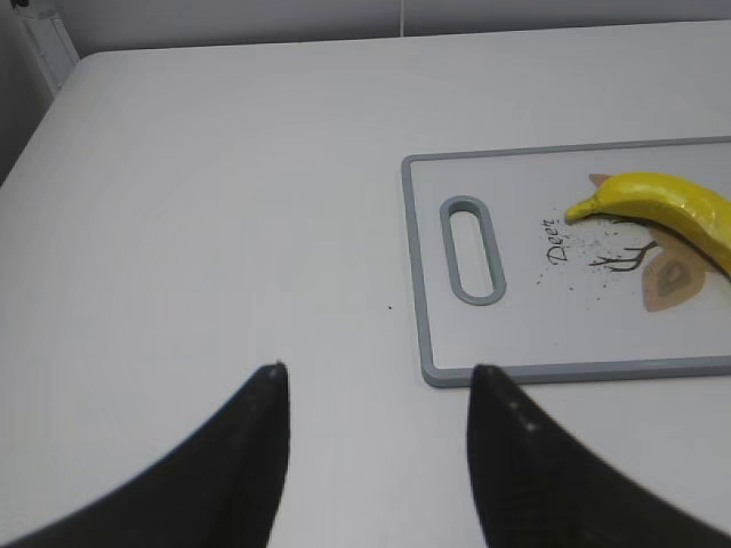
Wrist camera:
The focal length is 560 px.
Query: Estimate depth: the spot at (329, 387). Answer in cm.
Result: 37.5 centimeters
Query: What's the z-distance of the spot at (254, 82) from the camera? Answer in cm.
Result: 62.1 centimeters
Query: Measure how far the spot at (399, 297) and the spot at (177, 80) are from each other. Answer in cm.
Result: 39.5 centimeters
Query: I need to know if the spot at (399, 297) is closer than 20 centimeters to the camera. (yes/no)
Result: no
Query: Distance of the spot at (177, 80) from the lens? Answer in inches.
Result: 25.0 inches
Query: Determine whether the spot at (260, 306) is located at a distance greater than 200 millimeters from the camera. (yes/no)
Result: yes
